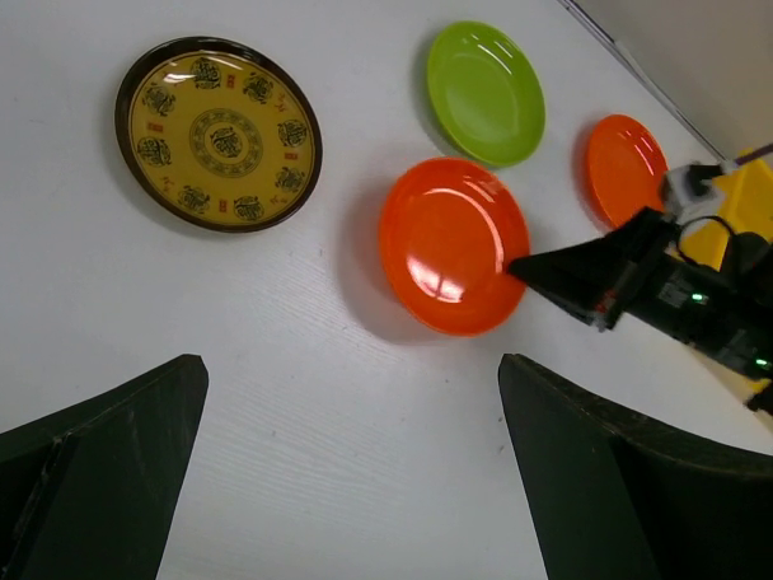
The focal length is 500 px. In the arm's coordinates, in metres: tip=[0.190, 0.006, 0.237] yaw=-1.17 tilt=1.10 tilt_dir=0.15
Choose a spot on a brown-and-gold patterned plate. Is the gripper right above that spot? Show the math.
Brown-and-gold patterned plate: pixel (218, 130)
Going straight down, the gripper lands at: (217, 376)
Error right in the image ≈ -0.009 m
Error up in the image ≈ 0.184 m
Image right, in the arm's axes = (cos(yaw), sin(yaw)) = (cos(-1.17), sin(-1.17)) = (0.390, -0.921)
Image up, in the arm's axes = (-sin(yaw), cos(yaw)) = (0.921, 0.390)
Move = error right × image right + error up × image up = -0.009 × (0.390, -0.921) + 0.184 × (0.921, 0.390) = (0.166, 0.080) m
Target = tip + move = (0.190, 0.006) + (0.166, 0.080) = (0.356, 0.086) m
Distance to move = √(0.166² + 0.080²) = 0.184 m
Lined up (within 0.02 m)? 0.184 ≥ 0.02, so no
